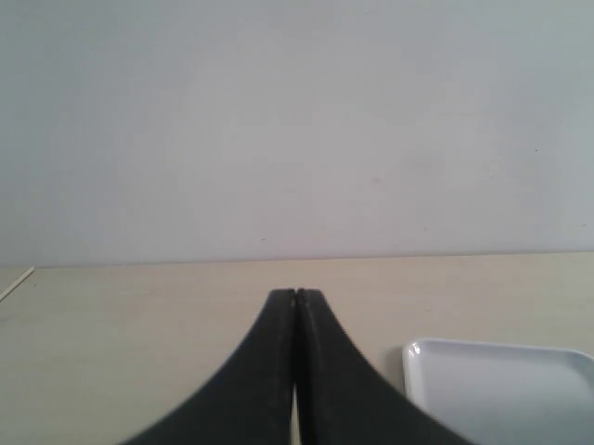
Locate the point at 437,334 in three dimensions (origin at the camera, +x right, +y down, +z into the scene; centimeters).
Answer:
(16.1, 15.0, 52.1)

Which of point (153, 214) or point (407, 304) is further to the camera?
point (153, 214)

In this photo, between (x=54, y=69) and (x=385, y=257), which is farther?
(x=385, y=257)

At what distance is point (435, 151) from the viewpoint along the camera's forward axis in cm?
65.4

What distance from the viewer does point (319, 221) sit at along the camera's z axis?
2.268 feet

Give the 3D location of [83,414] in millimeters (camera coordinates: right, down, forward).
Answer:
(-191, 192, 415)

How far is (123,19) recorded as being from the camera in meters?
0.570

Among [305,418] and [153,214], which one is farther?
[153,214]

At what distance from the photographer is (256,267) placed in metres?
0.690

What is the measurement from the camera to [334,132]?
25.09 inches

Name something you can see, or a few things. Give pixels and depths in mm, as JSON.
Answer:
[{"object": "tray", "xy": [501, 389], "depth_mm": 434}]

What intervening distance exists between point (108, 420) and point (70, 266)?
0.363 meters

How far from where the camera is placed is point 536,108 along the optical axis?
2.081 ft

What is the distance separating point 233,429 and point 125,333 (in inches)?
20.71

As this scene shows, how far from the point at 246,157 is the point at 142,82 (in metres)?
0.167

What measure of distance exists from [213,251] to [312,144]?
0.227 metres

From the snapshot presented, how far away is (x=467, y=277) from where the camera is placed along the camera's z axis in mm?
646

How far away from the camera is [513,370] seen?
0.459 m
